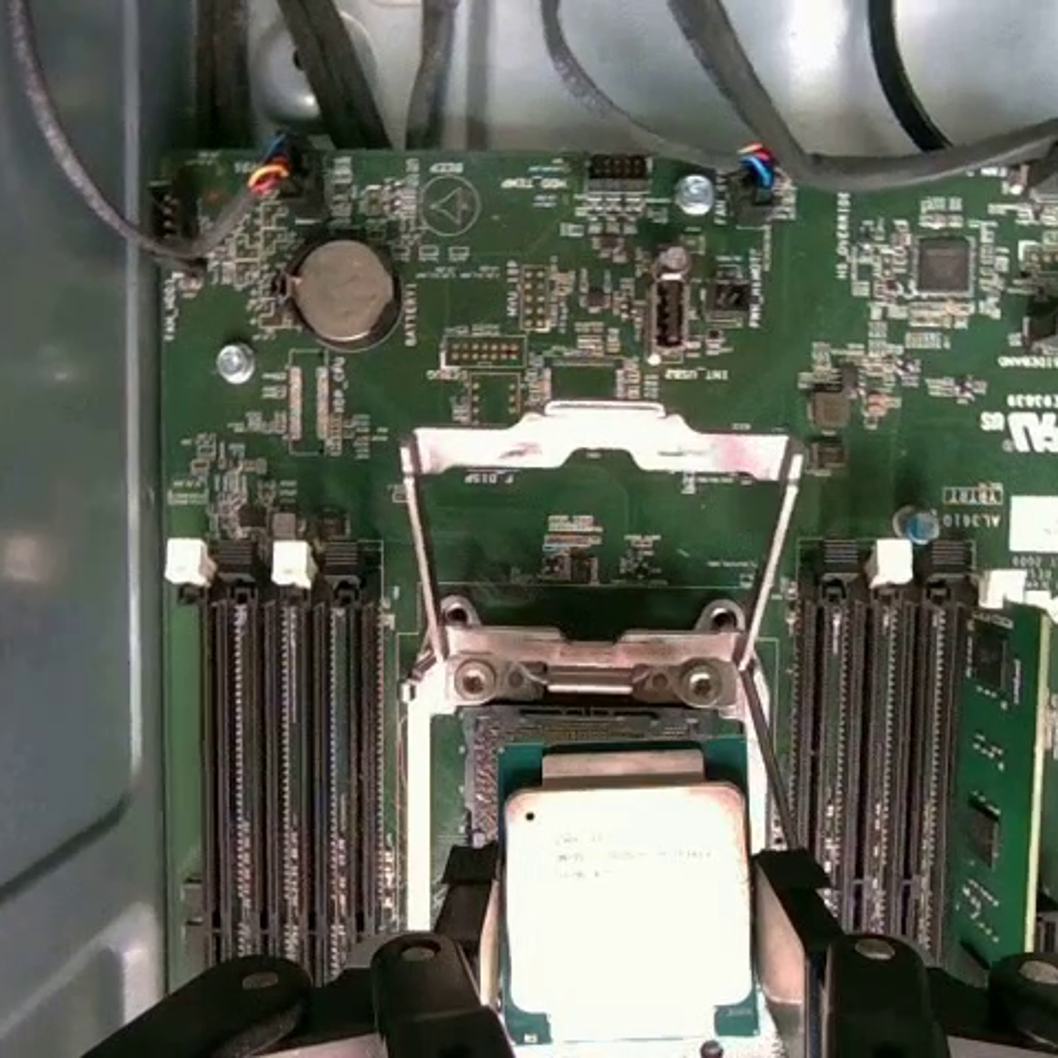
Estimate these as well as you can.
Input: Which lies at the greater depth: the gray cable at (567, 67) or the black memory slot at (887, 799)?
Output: the black memory slot
